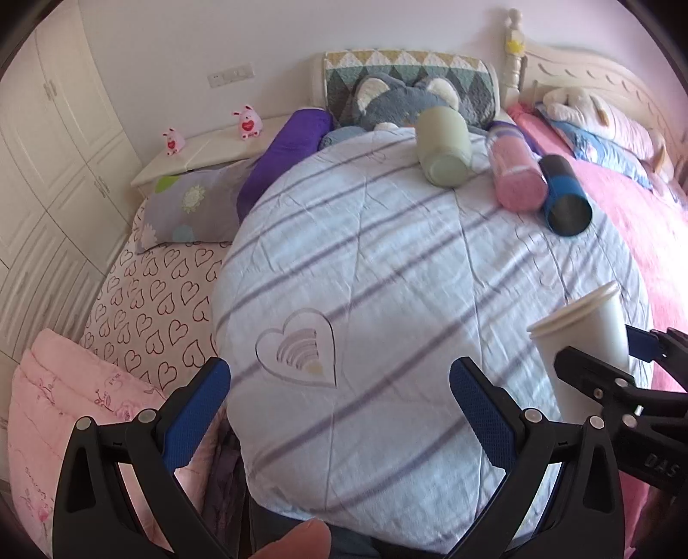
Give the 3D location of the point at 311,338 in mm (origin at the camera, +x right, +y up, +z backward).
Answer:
(-21, -43, -204)

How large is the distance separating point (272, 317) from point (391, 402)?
117 mm

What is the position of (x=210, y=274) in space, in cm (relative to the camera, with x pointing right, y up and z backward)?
(-43.2, 3.1, -83.0)

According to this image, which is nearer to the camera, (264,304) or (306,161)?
(264,304)

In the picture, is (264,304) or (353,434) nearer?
(353,434)

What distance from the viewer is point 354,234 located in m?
0.261

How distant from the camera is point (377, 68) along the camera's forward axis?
73.8 centimetres

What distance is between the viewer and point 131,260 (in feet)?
3.157

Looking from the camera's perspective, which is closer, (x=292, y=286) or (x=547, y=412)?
(x=547, y=412)

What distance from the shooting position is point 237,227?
0.857 m

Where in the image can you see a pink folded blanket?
[56, 422]

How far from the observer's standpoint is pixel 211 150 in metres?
1.037

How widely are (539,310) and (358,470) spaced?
202 mm

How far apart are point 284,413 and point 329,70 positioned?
1.085 m

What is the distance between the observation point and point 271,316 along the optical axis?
21.7cm

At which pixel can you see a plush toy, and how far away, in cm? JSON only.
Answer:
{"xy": [399, 102], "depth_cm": 71.2}

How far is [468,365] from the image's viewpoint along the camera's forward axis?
0.095 meters

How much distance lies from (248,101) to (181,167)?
472 mm

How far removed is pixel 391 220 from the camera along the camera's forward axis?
0.880 ft
